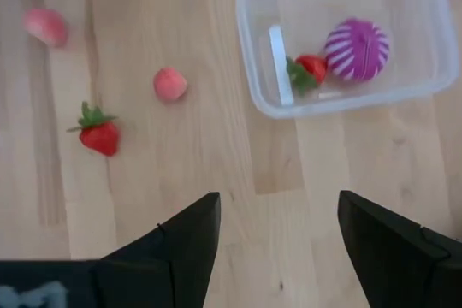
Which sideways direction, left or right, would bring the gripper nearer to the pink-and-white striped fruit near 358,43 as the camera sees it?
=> right
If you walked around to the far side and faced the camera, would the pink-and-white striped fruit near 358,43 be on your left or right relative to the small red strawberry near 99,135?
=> left
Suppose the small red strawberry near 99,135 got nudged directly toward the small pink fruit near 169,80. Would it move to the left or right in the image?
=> right
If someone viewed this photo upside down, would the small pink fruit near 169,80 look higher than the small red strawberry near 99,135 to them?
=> no
